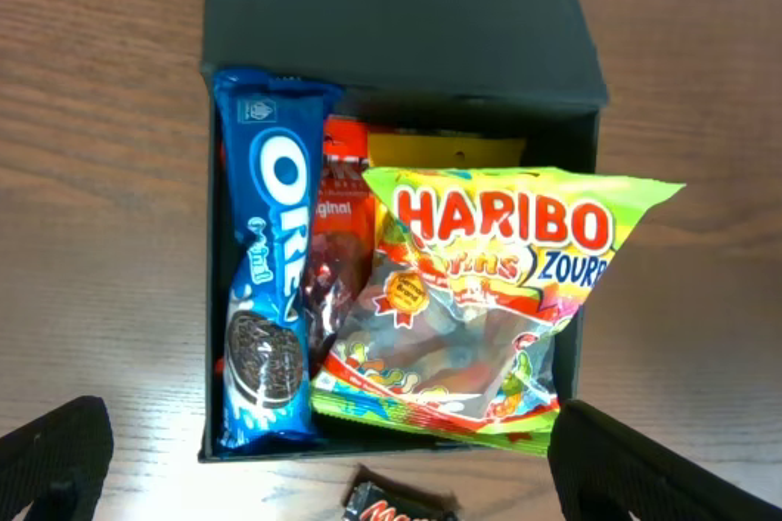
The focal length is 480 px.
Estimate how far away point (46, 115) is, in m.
0.273
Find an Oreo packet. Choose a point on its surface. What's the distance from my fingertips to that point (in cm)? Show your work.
Where the fingertips would meet: pixel (322, 426), depth ≈ 9.5 cm
Oreo packet: pixel (275, 108), depth ≈ 20.8 cm
Ahead = object depth - fingertip depth = 20.8 - 9.5 = 11.3 cm
Right of the fingertips ≈ -2.2 cm
Down from the fingertips ≈ -9.8 cm
Total distance = sqrt(ahead^2 + right^2 + down^2) = sqrt(11.3^2 + (-2.2)^2 + (-9.8)^2) = 15.1 cm
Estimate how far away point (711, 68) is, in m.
0.335
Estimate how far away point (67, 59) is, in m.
0.271
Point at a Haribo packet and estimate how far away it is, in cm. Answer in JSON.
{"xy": [502, 238], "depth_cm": 21.0}
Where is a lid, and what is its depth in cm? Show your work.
Pixel: (489, 43)
Opposite edges: (206, 22), (594, 48)
Size in pixels = sqrt((594 - 206)^2 + (48 - 22)^2) = 389 px
True size ≈ 19.4 cm
Distance = focal length * true size / size in pixels = 480 * 19.4 / 389 = 23.9 cm
